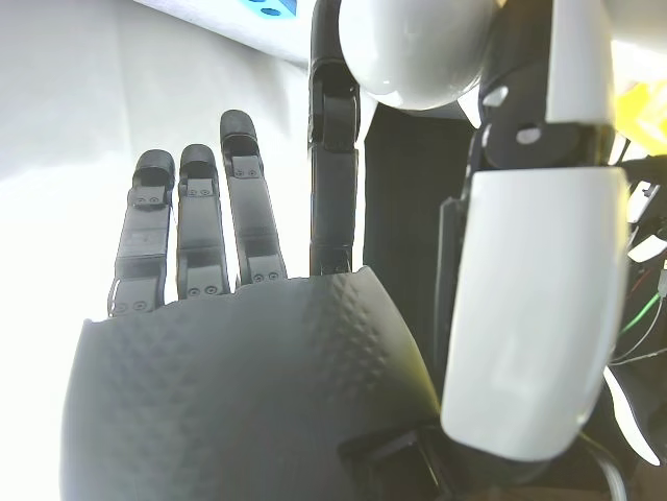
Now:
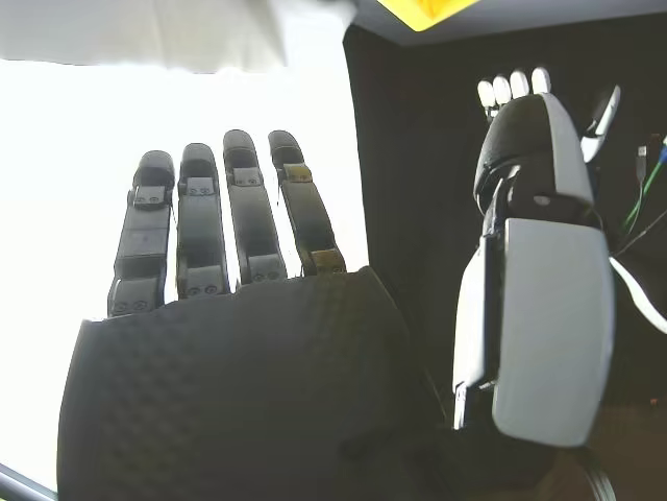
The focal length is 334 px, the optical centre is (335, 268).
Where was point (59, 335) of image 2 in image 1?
out of view
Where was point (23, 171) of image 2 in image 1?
out of view
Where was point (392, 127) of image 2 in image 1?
[396, 203]
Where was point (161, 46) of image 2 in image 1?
[112, 131]
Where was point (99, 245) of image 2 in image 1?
[9, 416]
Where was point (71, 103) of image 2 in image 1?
out of view
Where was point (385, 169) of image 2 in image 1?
[384, 249]
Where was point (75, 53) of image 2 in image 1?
out of view
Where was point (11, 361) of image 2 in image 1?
out of view
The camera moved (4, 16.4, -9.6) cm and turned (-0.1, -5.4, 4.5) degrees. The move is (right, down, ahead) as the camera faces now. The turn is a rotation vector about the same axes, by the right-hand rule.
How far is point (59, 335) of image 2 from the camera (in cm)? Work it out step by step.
Match in image 1: out of view, so can't triangulate
Depth ~ 34.7 cm
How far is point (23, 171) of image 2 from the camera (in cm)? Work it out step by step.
Match in image 1: out of view, so can't triangulate
Depth ~ 31.8 cm
